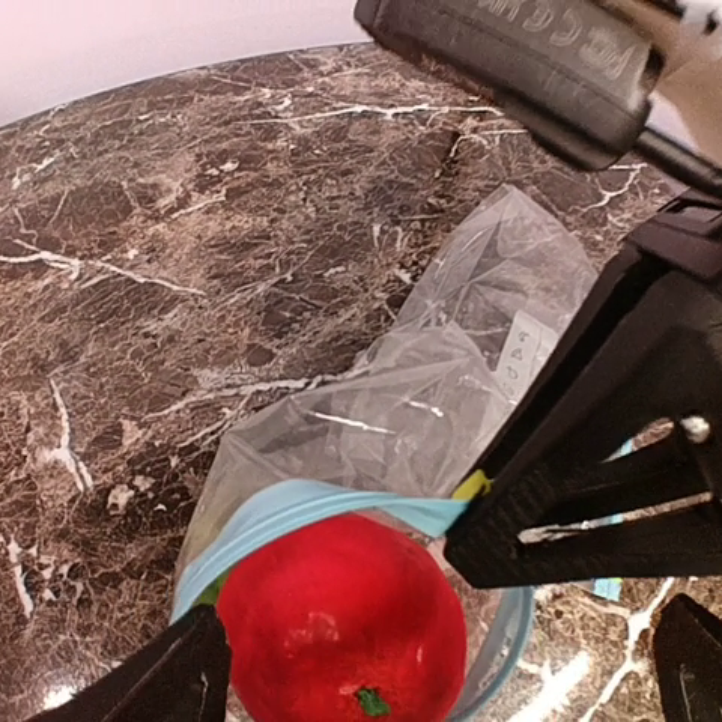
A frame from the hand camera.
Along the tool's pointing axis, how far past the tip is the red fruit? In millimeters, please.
19 millimeters
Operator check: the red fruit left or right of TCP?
left
